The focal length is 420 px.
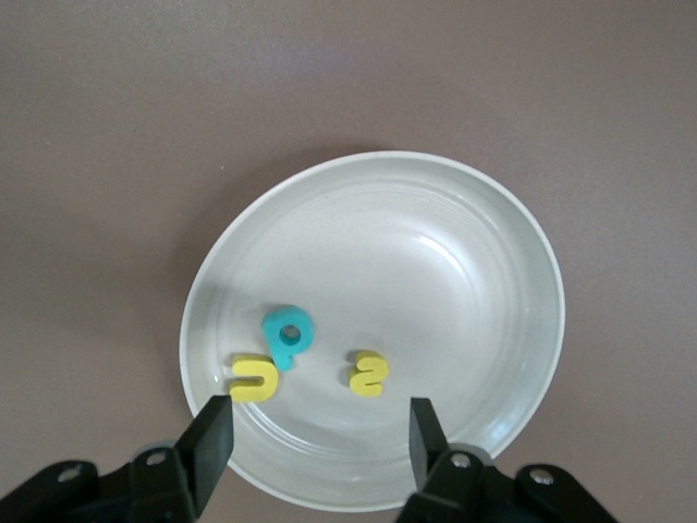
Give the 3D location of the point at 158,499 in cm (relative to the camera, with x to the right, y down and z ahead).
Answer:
(-4.3, 5.2, 9.2)

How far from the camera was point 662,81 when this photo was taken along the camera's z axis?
22.7 cm

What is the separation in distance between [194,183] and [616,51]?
227 millimetres

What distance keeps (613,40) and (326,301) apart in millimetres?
202

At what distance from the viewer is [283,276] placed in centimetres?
21.5

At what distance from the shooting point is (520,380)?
0.245 meters

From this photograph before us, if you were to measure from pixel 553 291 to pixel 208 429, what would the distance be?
18.3 centimetres

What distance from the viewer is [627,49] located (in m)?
0.219

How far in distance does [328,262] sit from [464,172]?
3.14 inches

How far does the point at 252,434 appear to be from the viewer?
23.1 cm

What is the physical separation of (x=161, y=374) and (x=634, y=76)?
0.982 ft

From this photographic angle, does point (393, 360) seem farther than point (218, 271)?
Yes

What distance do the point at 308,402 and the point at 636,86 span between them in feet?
0.820

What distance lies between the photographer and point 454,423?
0.835 feet

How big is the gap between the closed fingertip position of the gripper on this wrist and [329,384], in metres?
0.074

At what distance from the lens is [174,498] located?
92 mm

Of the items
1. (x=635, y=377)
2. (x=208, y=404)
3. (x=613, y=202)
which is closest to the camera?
(x=208, y=404)

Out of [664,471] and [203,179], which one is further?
[664,471]

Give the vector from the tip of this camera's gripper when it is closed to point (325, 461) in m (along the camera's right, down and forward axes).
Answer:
(-0.005, 0.057, 0.083)

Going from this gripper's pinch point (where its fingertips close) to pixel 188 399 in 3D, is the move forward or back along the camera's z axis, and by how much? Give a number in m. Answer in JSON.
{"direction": "forward", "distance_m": 0.039}

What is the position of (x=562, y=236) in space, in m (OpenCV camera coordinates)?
(0.122, -0.015, 0.242)

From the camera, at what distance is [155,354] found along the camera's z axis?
221 millimetres

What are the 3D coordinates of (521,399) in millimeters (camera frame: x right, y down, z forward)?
(99, 79, 245)

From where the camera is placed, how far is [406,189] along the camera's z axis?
0.209 meters

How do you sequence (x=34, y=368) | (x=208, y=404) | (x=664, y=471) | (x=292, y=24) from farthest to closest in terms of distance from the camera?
(x=664, y=471) → (x=34, y=368) → (x=292, y=24) → (x=208, y=404)

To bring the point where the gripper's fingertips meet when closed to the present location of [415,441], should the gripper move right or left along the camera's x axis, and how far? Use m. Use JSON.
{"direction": "right", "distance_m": 0.032}

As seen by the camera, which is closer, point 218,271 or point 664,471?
point 218,271
